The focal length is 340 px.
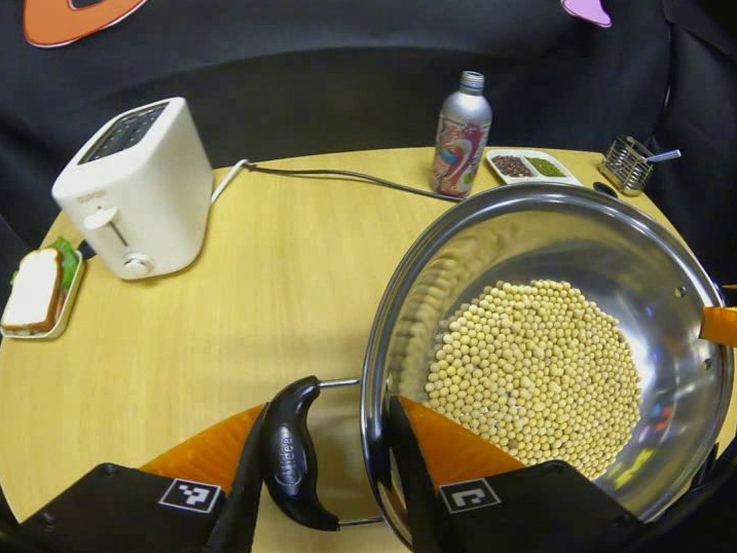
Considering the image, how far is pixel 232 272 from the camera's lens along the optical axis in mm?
334

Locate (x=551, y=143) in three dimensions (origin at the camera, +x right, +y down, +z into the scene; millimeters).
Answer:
(442, -350, 634)

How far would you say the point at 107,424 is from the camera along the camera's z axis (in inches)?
8.19

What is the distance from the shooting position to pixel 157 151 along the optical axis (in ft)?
0.780

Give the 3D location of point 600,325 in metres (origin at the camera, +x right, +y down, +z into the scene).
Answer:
(0.171, 0.041, 0.195)

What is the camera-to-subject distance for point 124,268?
0.285 metres

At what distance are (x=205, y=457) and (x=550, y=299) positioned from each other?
223mm

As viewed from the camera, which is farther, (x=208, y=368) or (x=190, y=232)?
(x=190, y=232)

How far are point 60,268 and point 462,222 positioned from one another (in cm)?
44.3

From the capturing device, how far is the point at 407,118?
1.738 ft

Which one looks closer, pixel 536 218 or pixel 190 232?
pixel 536 218

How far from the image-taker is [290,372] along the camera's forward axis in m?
0.271

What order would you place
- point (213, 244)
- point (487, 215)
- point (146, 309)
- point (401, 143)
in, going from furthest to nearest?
1. point (401, 143)
2. point (213, 244)
3. point (146, 309)
4. point (487, 215)

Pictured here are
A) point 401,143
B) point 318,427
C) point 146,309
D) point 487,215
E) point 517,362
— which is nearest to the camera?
point 487,215

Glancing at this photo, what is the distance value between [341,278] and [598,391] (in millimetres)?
263

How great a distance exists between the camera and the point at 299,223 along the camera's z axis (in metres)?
0.383

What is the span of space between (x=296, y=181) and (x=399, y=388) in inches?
14.57

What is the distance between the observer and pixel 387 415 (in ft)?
0.383

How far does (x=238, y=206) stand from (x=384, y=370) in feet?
1.189

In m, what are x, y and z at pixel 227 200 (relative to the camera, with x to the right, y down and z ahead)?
(-0.190, -0.117, 0.407)

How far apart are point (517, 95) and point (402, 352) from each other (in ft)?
2.141

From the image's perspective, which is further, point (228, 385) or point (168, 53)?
point (168, 53)

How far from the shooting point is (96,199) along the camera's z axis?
0.684 feet
